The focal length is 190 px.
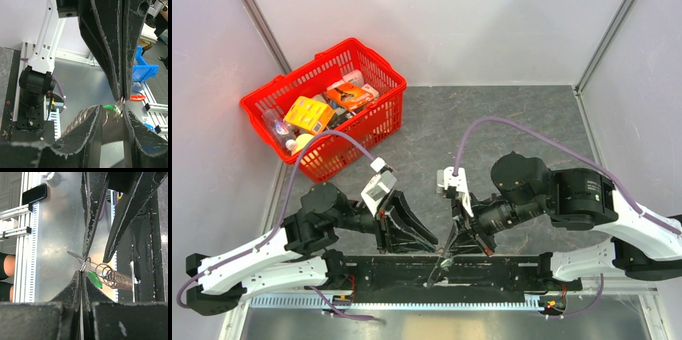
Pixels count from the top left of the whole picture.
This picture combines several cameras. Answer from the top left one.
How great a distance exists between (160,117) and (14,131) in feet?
1.857

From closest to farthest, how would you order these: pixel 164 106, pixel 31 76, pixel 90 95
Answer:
pixel 31 76
pixel 90 95
pixel 164 106

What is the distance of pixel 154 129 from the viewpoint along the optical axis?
27.20 inches

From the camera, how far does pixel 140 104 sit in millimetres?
780

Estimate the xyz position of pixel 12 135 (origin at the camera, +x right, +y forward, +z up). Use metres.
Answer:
(-0.181, 0.509, -0.133)

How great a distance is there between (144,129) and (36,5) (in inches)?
27.90

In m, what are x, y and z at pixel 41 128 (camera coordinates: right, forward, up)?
(-0.117, 0.542, -0.125)

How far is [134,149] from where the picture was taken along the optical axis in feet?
0.226

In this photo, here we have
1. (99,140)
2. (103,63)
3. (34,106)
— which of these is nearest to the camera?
(99,140)

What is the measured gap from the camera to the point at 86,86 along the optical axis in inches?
29.31

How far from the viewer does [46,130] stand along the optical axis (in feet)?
1.799

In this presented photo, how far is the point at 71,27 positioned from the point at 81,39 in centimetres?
7.3

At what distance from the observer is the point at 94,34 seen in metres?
0.155

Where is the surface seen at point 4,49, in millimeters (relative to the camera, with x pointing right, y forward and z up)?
(-287, 732, 126)

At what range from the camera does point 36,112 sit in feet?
1.870

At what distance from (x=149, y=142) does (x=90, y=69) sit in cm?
77.0

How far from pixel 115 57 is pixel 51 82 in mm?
389

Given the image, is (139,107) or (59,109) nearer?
(59,109)

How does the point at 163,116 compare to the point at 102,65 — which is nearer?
the point at 102,65

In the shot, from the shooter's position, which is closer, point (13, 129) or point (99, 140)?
point (99, 140)

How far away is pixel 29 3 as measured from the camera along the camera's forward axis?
0.689 meters

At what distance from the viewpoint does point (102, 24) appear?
12.3 cm

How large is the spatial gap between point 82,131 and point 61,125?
50.2cm
